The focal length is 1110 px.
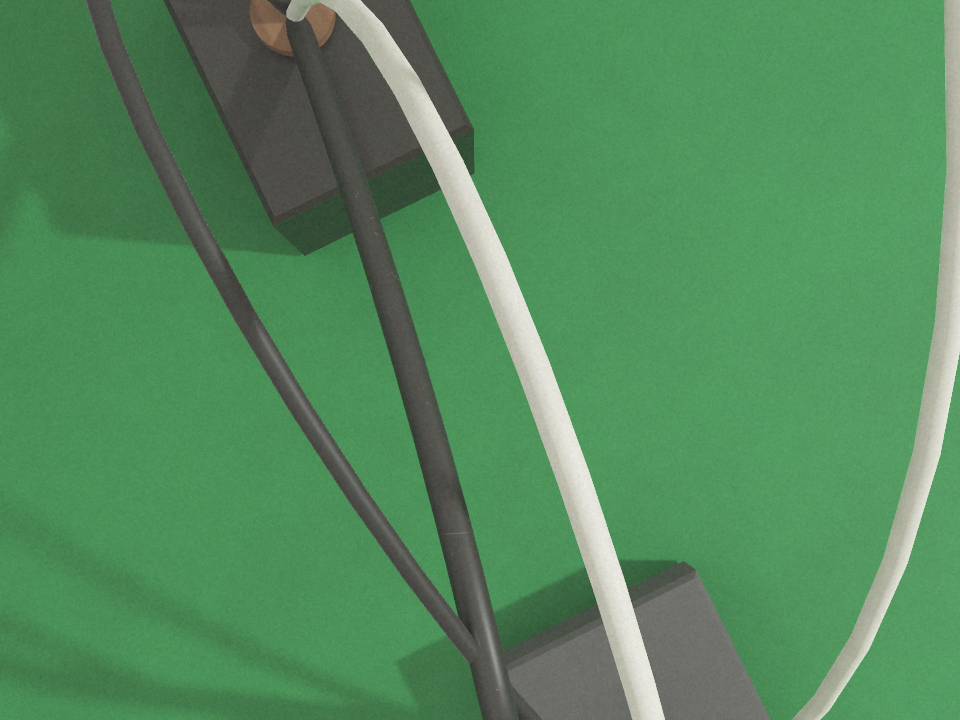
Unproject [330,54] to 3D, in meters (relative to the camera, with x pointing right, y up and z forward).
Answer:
(-0.049, 0.100, 0.364)

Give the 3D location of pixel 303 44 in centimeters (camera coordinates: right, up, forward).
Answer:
(-5.6, 10.0, 35.1)

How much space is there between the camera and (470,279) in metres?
0.432

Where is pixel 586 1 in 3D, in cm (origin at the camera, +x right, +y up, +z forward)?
(4.2, 14.1, 43.7)

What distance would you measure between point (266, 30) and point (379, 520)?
0.186 m

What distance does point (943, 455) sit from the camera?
42.8 centimetres

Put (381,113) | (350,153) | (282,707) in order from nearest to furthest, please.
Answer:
(350,153) < (381,113) < (282,707)

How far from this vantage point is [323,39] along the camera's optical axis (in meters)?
0.361

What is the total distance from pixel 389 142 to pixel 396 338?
3.66 inches

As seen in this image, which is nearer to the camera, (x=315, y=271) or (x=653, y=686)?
(x=653, y=686)

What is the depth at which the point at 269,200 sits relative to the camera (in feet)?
1.186

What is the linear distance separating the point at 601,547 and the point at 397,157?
20.2 centimetres

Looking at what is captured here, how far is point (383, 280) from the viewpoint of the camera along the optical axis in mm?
305

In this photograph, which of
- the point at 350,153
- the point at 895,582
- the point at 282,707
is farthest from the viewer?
the point at 282,707

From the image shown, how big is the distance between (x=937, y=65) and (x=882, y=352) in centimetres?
11.5

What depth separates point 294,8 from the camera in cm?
33.5

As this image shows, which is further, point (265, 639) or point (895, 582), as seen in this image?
point (265, 639)

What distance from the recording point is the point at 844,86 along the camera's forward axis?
0.436 meters

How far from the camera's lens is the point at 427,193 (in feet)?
1.398

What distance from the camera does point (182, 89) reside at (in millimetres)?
435

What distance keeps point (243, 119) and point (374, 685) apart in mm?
215

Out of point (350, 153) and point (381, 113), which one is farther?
point (381, 113)

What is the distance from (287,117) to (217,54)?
1.23 inches
